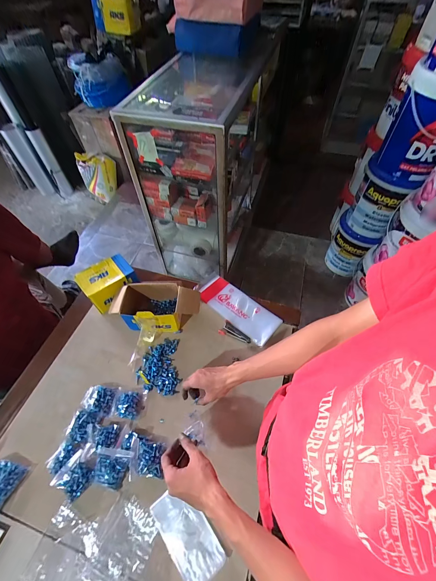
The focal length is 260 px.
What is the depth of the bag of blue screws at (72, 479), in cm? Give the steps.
Endpoints: (81, 450), (50, 484)
Real size ≈ 9.9 cm
Size in the image = √((81 - 50)² + (484 - 450)²) = 46 px
Depth = focal length × real size / size in the image = 260 × 9.9 / 46 = 56.0 cm
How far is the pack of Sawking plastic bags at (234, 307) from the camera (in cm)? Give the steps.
Endpoints: (207, 282), (273, 335)
Real size ≈ 25.9 cm
Size in the image = √((273 - 207)² + (335 - 282)²) = 85 px
Depth = focal length × real size / size in the image = 260 × 25.9 / 85 = 79.2 cm
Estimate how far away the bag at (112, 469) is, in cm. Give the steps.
Endpoints: (119, 449), (109, 489)
Real size ≈ 8.8 cm
Size in the image = √((119 - 109)² + (489 - 449)²) = 41 px
Depth = focal length × real size / size in the image = 260 × 8.8 / 41 = 55.8 cm
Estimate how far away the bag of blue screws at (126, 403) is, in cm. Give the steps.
Endpoints: (114, 401), (144, 407)
Real size ≈ 7.5 cm
Size in the image = √((144 - 114)² + (407 - 401)²) = 31 px
Depth = focal length × real size / size in the image = 260 × 7.5 / 31 = 62.9 cm
